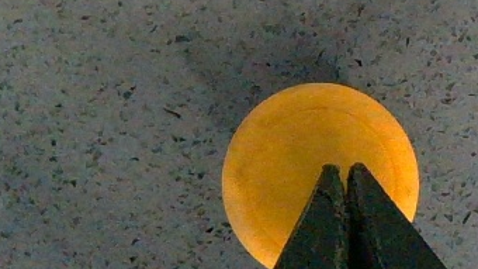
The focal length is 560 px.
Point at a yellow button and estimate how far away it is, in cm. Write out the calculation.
Position in the image: (307, 127)
Edges: (224, 197), (405, 135)
Apparent size = sqrt((405 - 224)**2 + (197 - 135)**2) = 191 px
Real size ~ 3.7 cm
Depth = focal length * real size / apparent size = 560 * 3.7 / 191 = 10.8 cm
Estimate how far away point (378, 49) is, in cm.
17.2
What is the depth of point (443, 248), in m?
0.162
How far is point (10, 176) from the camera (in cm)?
16.6
